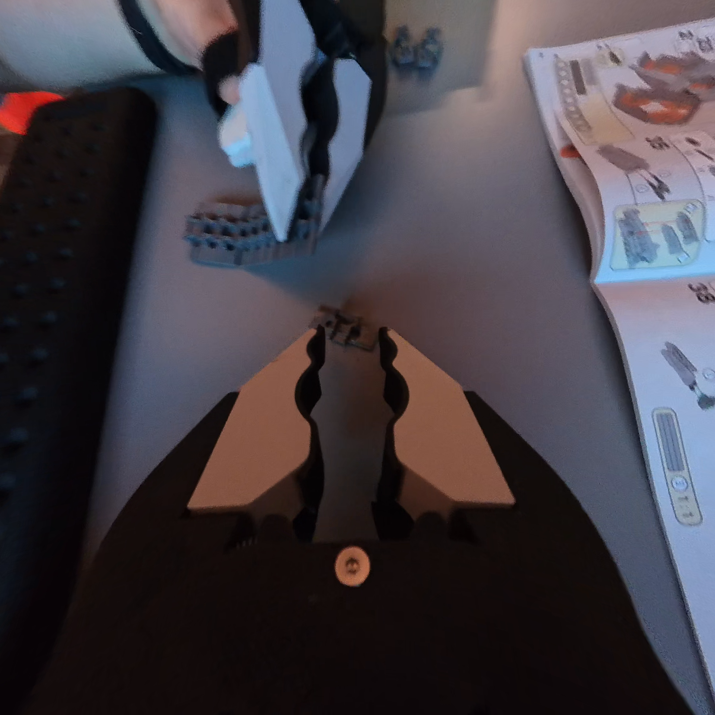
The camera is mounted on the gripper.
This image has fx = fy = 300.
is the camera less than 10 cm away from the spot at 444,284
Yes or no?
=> No.
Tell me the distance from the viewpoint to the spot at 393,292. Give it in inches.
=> Roughly 6.8 in.
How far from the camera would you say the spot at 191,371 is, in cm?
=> Roughly 17.2 cm from the viewpoint.
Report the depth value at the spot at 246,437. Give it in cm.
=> 7.9 cm from the camera.
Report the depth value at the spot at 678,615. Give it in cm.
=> The spot at 678,615 sits about 11.7 cm away.
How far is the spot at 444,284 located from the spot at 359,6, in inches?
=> ~5.7 in
